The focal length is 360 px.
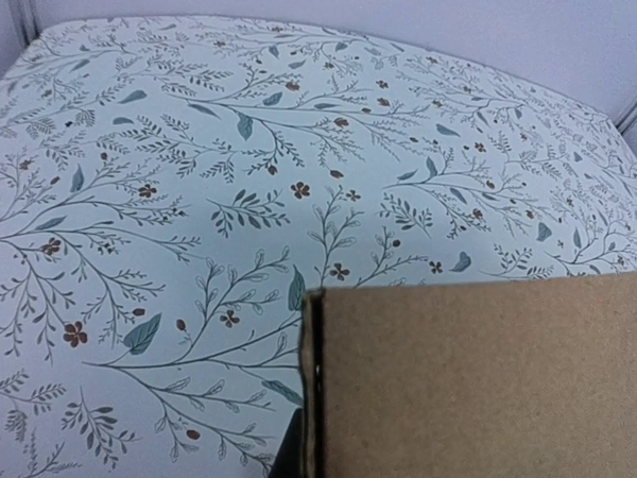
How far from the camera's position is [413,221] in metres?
0.31

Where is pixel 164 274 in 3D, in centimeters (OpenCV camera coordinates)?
(-10.9, 2.5, 23.8)

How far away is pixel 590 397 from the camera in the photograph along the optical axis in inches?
1.80

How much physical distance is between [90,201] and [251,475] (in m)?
0.27

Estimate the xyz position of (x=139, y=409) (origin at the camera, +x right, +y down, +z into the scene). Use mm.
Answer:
(-110, 105, 188)

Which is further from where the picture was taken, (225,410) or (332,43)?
(332,43)

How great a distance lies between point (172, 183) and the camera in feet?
0.92

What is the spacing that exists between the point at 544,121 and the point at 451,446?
597mm

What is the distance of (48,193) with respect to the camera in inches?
9.80

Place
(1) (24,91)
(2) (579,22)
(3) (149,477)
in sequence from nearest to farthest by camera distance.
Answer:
1. (3) (149,477)
2. (1) (24,91)
3. (2) (579,22)

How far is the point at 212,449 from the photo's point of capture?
186mm

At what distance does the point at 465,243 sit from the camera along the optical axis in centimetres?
30.8

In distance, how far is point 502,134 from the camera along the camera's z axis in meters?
0.42

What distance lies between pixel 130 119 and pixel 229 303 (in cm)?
21.5

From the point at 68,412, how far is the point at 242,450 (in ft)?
0.38

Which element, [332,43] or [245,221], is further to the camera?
[332,43]

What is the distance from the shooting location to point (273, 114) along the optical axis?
1.138ft

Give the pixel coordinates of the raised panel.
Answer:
(484, 392)
